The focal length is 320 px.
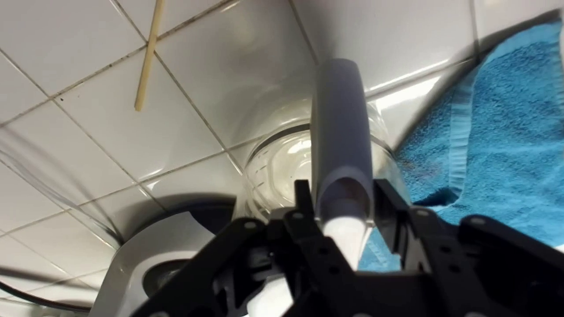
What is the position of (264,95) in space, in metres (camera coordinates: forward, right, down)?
(0.273, -0.017, -0.055)

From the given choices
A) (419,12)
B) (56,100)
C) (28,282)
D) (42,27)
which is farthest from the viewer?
(28,282)

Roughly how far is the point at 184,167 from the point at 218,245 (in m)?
0.237

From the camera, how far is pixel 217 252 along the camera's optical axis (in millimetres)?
103

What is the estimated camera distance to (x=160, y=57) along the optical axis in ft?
0.842

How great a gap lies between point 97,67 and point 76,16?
4.0 cm

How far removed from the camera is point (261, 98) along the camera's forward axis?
0.902 ft

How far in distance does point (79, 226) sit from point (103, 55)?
246mm

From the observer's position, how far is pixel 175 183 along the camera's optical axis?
344mm

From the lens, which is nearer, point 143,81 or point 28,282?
point 143,81

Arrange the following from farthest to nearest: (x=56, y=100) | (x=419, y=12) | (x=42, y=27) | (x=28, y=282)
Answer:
(x=28, y=282) → (x=56, y=100) → (x=42, y=27) → (x=419, y=12)

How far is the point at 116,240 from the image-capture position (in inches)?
16.30

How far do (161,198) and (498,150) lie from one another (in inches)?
13.28

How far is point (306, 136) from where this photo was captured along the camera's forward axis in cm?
27.4

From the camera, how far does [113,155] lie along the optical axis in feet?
1.067

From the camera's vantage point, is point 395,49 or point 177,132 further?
point 177,132

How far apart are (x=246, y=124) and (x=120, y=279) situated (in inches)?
8.84

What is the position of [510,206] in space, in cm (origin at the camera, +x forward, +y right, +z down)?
(32.7, 22.9, 4.7)

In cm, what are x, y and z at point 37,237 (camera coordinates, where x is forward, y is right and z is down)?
(42.2, -32.3, 10.1)

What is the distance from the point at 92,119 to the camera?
0.979 ft

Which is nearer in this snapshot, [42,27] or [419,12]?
[419,12]

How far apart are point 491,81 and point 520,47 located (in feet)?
0.091

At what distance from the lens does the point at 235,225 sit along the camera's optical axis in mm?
118
